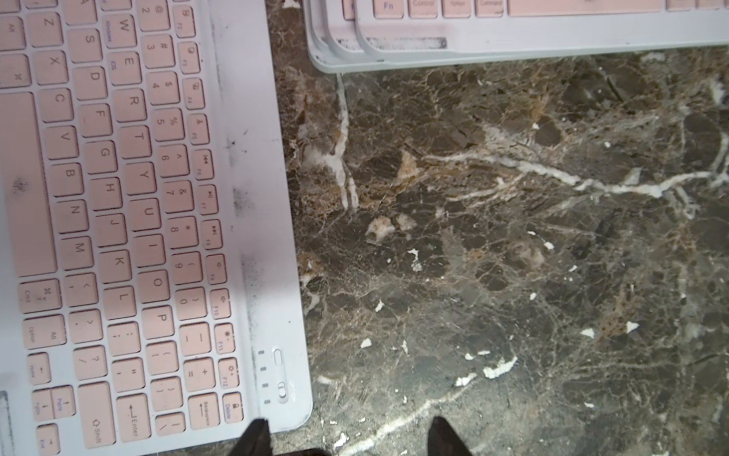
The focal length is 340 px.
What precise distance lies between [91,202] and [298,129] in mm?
110

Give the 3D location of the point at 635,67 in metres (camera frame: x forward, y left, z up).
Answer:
(0.215, -0.162, 0.089)

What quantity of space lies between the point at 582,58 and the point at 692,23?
0.049 metres

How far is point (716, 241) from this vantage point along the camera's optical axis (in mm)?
219

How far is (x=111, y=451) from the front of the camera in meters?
0.158

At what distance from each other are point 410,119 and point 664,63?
16.1 centimetres

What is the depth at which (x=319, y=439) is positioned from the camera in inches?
7.02

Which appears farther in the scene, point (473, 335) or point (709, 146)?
point (709, 146)

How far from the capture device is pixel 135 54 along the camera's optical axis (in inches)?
6.66

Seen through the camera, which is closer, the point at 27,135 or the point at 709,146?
the point at 27,135

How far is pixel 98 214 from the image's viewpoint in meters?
0.165

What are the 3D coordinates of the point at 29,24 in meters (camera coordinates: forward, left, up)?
(0.162, 0.166, 0.094)

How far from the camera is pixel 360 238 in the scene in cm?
18.6

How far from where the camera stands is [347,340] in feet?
0.599

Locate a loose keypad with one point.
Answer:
(123, 203)

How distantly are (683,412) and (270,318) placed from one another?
0.839ft

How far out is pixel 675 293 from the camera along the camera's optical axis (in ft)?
0.702

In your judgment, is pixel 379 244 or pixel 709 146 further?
pixel 709 146
